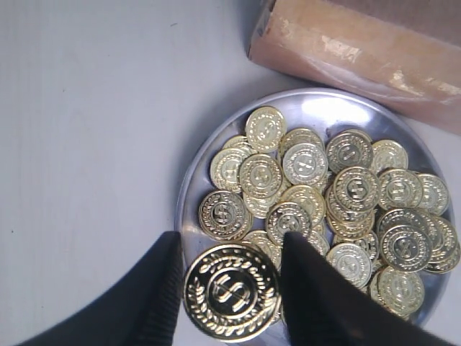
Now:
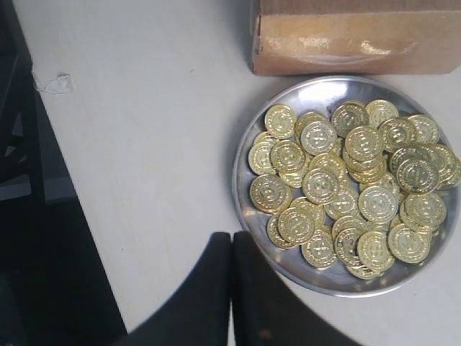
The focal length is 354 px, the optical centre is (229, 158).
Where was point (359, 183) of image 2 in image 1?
[334, 234]
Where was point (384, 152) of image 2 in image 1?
[376, 206]
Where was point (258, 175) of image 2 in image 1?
[217, 189]
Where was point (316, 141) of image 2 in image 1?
[301, 168]
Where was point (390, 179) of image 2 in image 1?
[371, 241]
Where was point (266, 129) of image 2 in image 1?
[245, 133]
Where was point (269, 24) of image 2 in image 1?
[290, 1]
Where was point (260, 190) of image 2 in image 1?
[213, 209]
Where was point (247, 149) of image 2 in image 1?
[213, 151]
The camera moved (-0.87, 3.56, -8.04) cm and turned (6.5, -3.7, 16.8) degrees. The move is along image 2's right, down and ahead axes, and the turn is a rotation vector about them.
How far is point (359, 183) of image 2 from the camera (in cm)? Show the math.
In image 1: (334, 234)
Lens distortion: small
Corrected for the turn = (334, 234) rotated by (-6.5, 3.7, -16.8) degrees = (387, 240)
Parallax in y = 240 - 183 = 57 px
Pixels from centre = 240 - 158 = 82 px
Depth = (focal length * move down - pixels from centre * move ahead) / parallax = (354 * 3.56 - 82 * (-8.04)) / 57 = (1260.24 - (-659.28)) / 57 = 1919.52 / 57 = 33.7 cm
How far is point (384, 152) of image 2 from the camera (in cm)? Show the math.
In image 1: (376, 206)
Lens distortion: small
Corrected for the turn = (376, 206) rotated by (-6.5, 3.7, -16.8) degrees = (420, 199)
Parallax in y = 199 - 152 = 47 px
Pixels from centre = 199 - 158 = 41 px
Depth = (focal length * move down - pixels from centre * move ahead) / parallax = (354 * 3.56 - 41 * (-8.04)) / 47 = (1260.24 - (-329.64)) / 47 = 1589.88 / 47 = 33.8 cm
